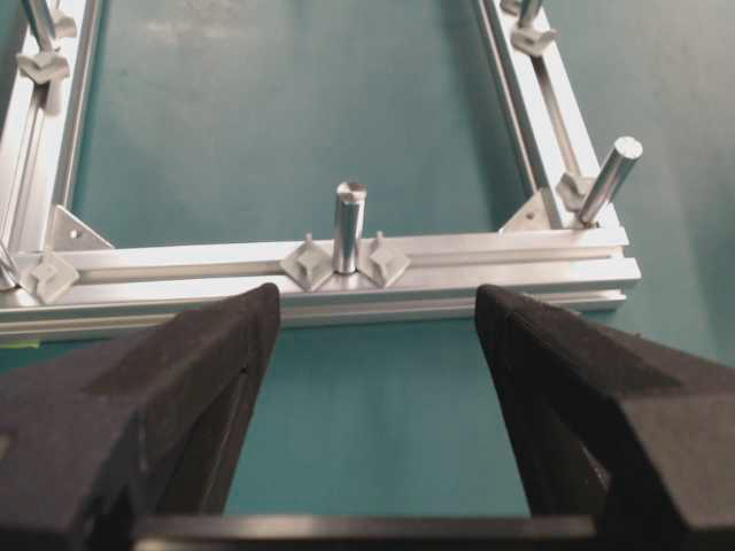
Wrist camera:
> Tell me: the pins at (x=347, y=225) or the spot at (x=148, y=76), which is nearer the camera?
pins at (x=347, y=225)
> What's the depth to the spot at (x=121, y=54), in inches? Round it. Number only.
17
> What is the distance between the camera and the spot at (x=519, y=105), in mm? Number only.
411
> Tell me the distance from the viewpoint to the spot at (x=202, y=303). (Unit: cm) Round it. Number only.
32
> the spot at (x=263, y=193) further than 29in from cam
no
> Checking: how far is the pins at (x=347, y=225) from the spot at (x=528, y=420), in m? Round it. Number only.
0.18
